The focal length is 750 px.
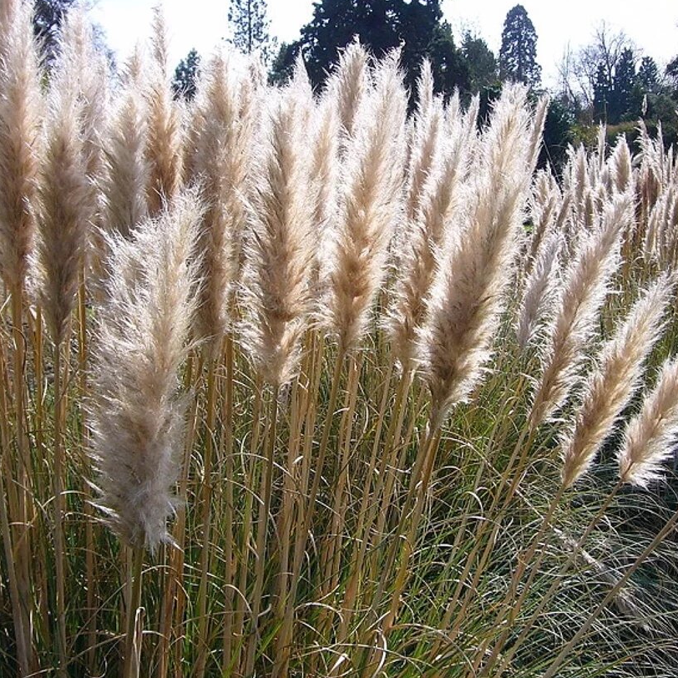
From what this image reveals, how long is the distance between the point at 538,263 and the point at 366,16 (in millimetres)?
30597

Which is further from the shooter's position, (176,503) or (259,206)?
(259,206)

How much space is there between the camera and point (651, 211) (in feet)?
17.6

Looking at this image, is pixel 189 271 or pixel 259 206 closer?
pixel 189 271

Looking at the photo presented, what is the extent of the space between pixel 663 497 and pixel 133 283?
314 centimetres

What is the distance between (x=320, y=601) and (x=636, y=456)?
36.8 inches

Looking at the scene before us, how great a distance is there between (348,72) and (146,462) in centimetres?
190

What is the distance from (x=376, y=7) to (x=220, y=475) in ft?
102

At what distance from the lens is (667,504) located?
371 cm

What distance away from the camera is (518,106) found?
196 cm

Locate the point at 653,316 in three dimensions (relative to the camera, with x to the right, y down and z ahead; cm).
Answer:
(75, -6, 178)

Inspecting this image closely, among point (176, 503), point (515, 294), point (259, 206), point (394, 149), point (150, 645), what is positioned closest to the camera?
point (176, 503)

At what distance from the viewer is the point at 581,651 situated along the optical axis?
244cm

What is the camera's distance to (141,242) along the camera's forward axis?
1.41m

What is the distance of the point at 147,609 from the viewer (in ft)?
7.03

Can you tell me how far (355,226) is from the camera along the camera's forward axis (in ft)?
5.77

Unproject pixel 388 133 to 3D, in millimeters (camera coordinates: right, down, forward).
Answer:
(122, -504, 1818)

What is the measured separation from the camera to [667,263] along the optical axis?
502 cm

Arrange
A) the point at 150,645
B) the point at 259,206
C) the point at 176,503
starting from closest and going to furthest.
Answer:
the point at 176,503 < the point at 259,206 < the point at 150,645

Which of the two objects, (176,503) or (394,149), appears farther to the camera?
(394,149)

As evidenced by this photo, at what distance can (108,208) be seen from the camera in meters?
1.73

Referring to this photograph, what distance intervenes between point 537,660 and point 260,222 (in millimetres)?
1970

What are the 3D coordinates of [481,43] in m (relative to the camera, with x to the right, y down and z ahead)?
(7.00, -14.52, 36.21)
